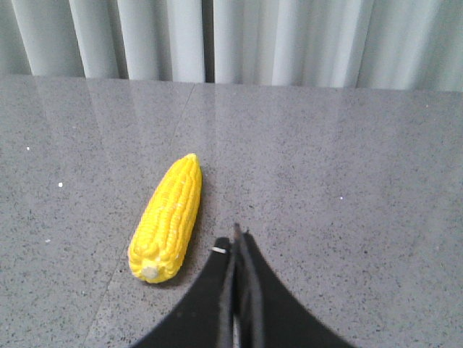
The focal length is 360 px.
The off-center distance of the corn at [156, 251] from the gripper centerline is 6.4cm left.
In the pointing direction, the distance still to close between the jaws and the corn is 15.2cm.
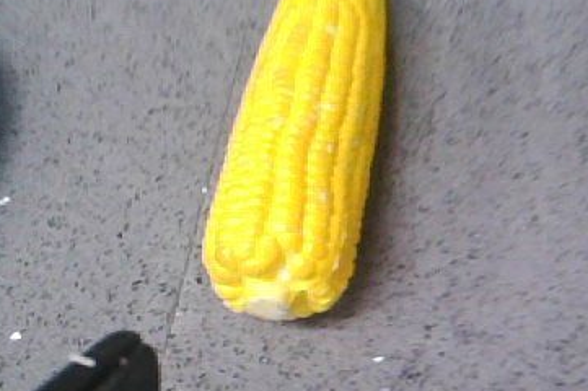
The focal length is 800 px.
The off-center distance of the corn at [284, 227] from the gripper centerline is 3.8cm left.
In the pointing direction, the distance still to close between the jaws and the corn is 11.7cm.
